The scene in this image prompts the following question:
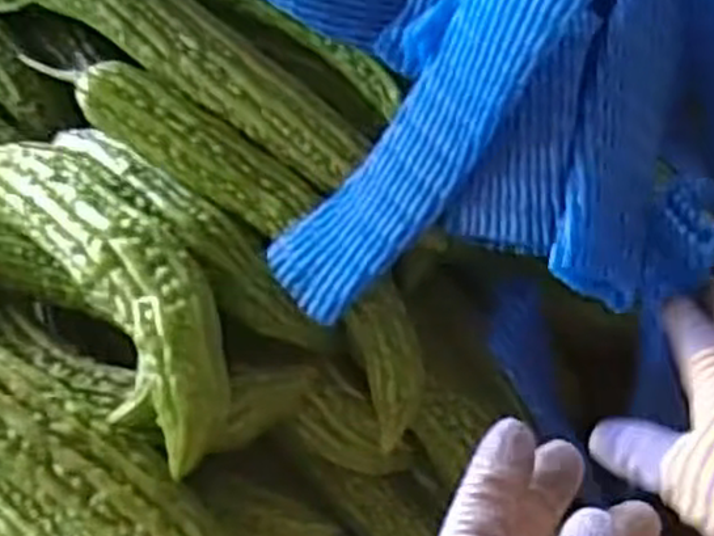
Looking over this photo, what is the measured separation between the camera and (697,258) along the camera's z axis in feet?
1.43

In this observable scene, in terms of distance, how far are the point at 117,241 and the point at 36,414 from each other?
89 millimetres

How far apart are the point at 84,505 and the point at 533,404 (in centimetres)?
22.6

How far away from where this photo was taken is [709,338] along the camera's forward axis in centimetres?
41.7

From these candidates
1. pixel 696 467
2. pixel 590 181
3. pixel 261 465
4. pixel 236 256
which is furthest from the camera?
pixel 261 465

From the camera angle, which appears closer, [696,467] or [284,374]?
[696,467]

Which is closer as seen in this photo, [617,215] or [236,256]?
[617,215]

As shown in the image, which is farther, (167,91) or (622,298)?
(167,91)

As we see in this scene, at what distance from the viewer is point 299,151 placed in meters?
0.51

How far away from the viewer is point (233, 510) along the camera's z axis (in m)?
0.53

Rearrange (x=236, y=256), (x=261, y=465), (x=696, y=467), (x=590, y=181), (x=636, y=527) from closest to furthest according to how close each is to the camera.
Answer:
(x=636, y=527) < (x=696, y=467) < (x=590, y=181) < (x=236, y=256) < (x=261, y=465)

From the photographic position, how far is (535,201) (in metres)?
0.45

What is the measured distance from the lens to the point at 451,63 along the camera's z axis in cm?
45.1

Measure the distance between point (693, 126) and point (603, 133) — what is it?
0.09m

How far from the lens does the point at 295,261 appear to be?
479 mm

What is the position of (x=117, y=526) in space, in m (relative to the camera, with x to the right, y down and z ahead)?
(-0.108, 0.118, 0.453)

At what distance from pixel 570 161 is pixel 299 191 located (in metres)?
0.15

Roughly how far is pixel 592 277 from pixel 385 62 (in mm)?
157

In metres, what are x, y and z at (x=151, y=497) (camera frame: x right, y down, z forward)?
(-0.094, 0.106, 0.456)

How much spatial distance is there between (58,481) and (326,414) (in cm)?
14.1

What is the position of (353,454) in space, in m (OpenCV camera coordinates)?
(-0.001, 0.104, 0.534)

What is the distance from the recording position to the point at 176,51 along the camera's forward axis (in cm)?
51.7

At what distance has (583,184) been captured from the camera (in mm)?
436
